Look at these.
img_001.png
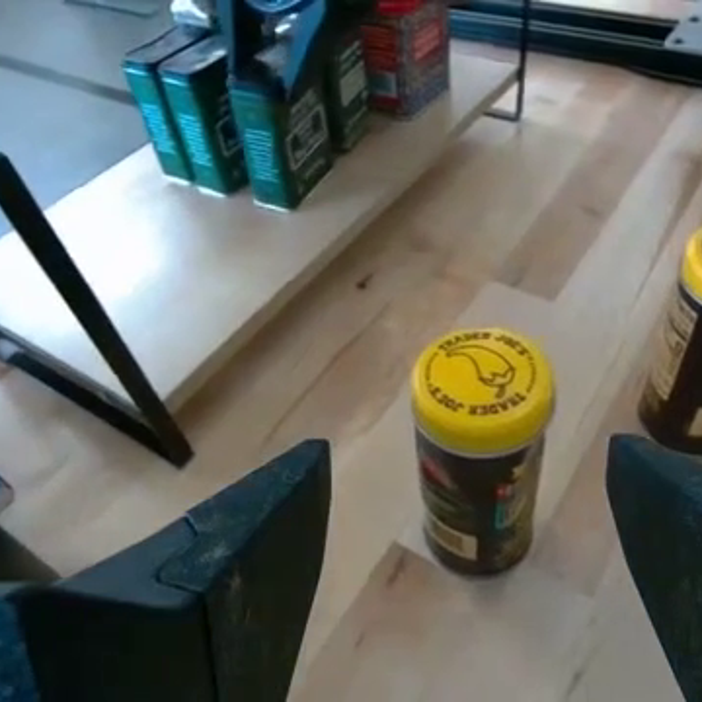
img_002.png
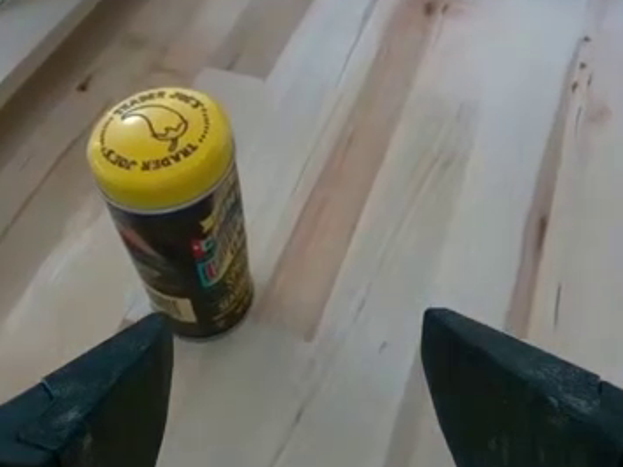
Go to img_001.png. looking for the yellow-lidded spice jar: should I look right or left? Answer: Right.
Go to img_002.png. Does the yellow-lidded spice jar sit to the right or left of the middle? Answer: Left.
